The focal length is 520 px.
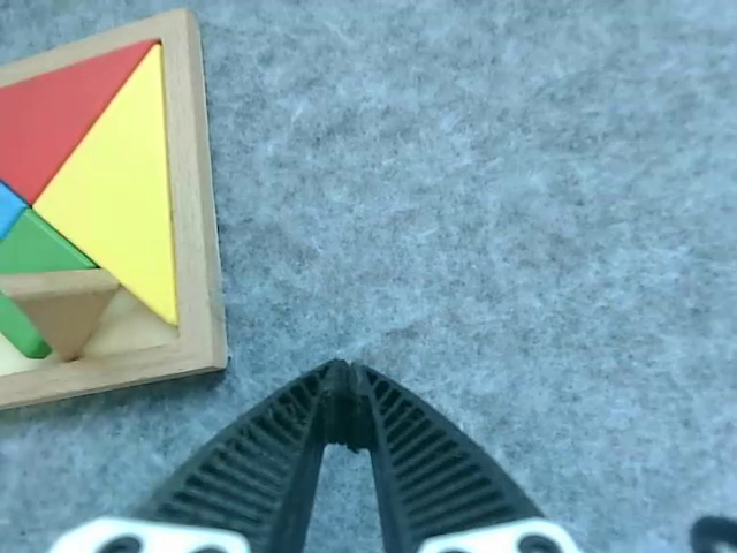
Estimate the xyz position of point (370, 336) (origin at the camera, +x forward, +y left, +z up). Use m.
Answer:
(0.145, 0.003, -0.017)

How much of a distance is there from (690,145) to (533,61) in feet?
0.159

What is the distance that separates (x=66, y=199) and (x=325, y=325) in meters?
0.094

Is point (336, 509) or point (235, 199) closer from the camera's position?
point (336, 509)

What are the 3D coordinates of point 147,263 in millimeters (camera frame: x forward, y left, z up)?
(155, 69, 4)

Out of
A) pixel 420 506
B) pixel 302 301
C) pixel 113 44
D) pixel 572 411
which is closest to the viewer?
pixel 420 506

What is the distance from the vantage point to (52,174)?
0.168 metres

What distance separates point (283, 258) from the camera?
0.155 meters

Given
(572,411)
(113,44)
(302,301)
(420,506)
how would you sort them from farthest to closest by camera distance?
(113,44) → (302,301) → (572,411) → (420,506)

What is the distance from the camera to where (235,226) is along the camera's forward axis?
0.161 meters

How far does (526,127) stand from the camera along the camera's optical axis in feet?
0.485

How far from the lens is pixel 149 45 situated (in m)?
0.171

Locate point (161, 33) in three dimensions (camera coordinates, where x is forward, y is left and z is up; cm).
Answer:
(17.1, 7.2, 8.0)

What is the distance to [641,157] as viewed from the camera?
0.140 metres

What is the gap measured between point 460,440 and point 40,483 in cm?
13.8

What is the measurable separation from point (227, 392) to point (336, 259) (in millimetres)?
50

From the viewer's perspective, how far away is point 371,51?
163 millimetres

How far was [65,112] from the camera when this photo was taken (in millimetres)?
172

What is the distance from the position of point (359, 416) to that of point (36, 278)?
3.72 inches

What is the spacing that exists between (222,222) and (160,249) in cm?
2.0

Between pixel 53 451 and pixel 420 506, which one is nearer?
pixel 420 506

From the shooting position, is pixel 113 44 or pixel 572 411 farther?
pixel 113 44

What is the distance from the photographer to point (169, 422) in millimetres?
153
